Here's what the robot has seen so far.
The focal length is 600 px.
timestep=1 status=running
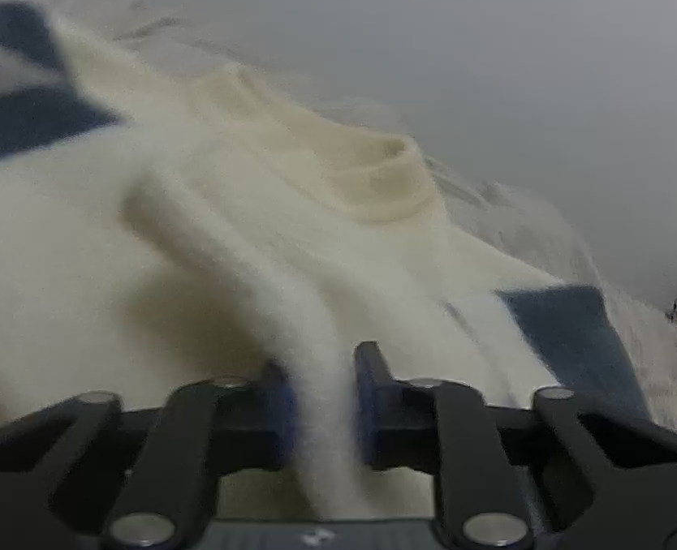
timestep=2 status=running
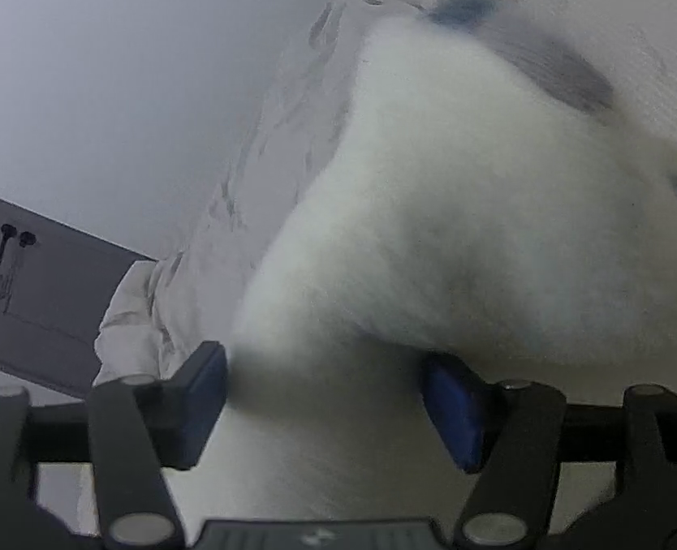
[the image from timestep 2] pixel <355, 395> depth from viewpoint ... 0.125 meters
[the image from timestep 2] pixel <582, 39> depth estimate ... 0.334 meters
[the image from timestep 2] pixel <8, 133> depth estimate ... 1.370 meters
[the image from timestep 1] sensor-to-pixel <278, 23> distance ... 1.044 meters
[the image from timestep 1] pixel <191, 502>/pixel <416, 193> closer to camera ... pixel <191, 502>
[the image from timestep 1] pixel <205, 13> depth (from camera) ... 1.077 meters
